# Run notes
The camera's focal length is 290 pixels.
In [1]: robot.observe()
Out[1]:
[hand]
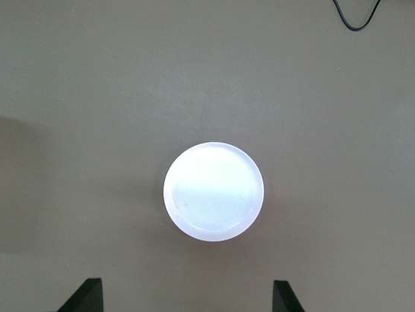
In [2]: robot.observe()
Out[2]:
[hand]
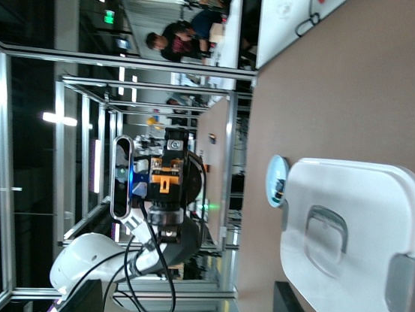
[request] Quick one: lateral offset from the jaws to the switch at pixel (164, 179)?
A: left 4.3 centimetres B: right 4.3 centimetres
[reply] A
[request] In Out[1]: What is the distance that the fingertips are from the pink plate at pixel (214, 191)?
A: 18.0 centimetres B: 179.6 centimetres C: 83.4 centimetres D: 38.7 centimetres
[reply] D
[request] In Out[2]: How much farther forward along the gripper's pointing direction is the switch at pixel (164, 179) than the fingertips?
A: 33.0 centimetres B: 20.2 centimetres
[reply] B
